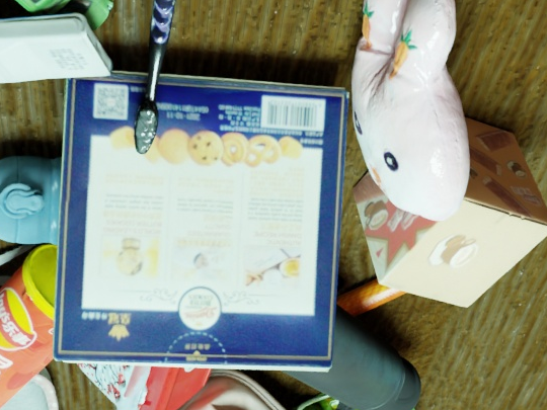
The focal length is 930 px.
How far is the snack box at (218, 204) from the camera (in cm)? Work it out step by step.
Edges: (201, 77), (201, 367)
Physical span ~ 18.6 cm
Apparent span = 367 - 77 = 290 px
Depth = focal length * physical span / apparent span = 930 * 18.6 / 290 = 59.6 cm
